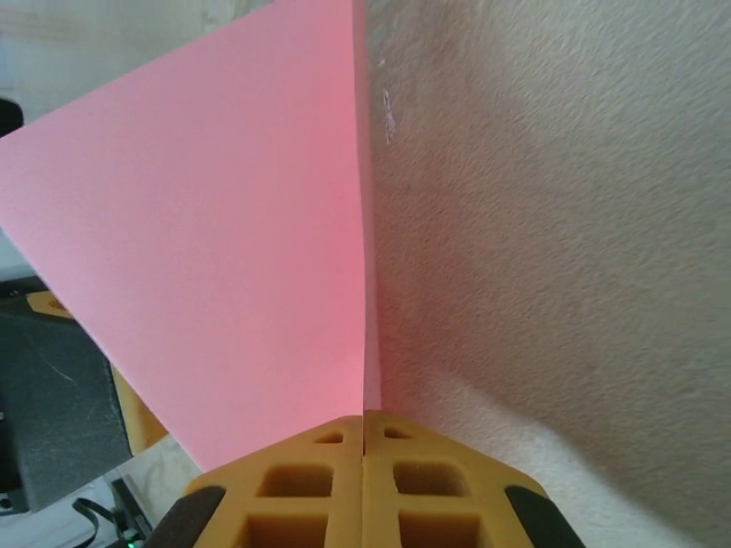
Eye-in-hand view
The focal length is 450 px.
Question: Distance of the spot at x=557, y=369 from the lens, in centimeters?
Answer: 8.8

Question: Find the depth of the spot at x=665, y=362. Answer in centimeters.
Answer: 7.4

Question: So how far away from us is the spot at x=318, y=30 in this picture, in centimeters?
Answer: 11.1

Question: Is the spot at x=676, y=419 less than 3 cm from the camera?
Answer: Nope

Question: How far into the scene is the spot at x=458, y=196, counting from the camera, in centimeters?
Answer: 9.7

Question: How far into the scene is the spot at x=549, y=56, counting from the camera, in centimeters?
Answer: 7.7

